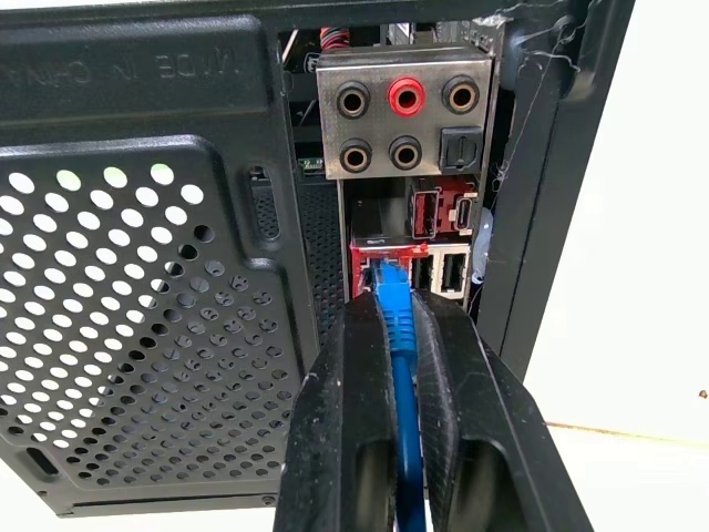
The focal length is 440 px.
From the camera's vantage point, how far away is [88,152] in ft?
0.302

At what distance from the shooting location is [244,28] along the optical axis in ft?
0.267

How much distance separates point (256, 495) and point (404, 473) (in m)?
0.141

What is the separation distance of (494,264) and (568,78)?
4.7cm

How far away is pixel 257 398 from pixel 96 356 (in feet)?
0.165

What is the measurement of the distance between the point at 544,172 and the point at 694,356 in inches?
8.29

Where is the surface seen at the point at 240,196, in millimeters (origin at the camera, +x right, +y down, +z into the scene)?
(-25, -16, 101)

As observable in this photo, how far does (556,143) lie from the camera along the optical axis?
0.097 m

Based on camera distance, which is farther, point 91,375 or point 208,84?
point 91,375

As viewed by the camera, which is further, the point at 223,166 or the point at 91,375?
the point at 91,375

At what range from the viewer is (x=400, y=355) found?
0.285 ft

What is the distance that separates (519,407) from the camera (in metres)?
0.063

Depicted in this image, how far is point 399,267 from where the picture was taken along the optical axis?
0.114m

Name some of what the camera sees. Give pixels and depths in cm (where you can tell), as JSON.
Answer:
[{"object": "red-rimmed port", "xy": [374, 261], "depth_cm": 11.5}, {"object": "blue ethernet cable", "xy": [399, 345]}]

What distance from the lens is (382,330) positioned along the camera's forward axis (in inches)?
2.94

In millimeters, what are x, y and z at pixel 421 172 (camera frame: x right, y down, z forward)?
(17, -22, 101)

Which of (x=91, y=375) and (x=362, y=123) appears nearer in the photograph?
(x=362, y=123)

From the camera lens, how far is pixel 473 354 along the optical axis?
7.0 cm
